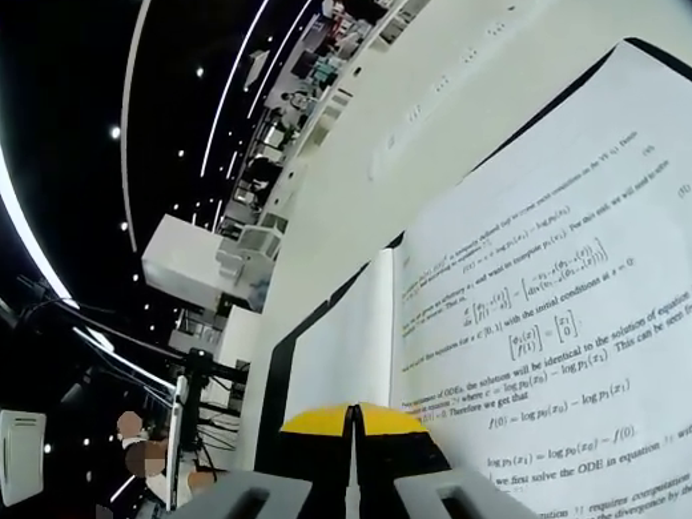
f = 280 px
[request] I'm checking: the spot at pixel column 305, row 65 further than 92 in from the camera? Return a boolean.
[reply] True
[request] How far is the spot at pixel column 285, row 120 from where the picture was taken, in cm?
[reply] 523.4 cm
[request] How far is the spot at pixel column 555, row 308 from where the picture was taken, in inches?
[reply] 2.6 in
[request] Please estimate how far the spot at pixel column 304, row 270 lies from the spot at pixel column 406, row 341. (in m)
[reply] 0.291 m
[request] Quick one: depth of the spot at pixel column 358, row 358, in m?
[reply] 0.154 m
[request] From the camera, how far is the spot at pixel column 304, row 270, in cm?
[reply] 39.8 cm
